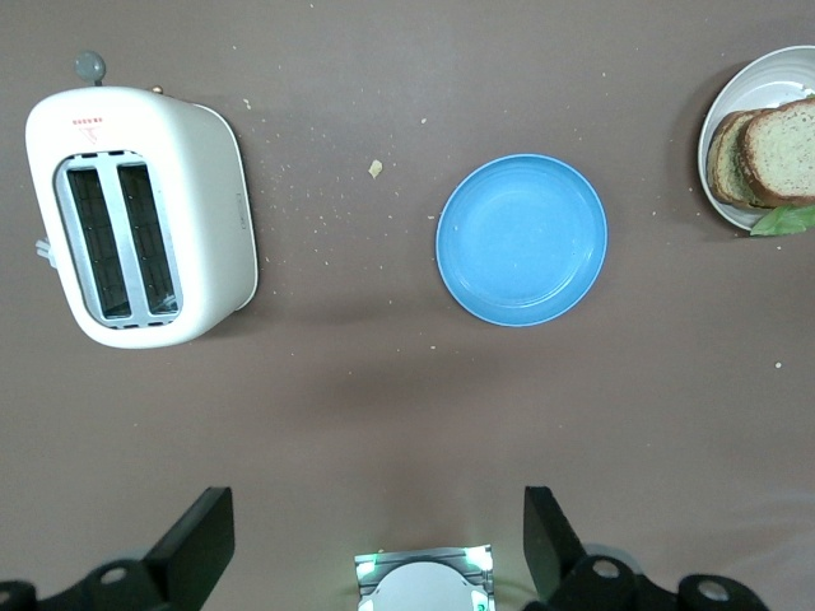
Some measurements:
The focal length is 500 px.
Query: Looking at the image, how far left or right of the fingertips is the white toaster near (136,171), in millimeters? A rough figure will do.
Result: Left 231mm
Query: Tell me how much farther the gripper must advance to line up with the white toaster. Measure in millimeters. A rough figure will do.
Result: 280mm
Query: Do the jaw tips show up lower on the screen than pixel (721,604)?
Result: No
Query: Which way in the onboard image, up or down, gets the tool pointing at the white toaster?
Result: Up
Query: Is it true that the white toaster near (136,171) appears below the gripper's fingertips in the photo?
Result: No
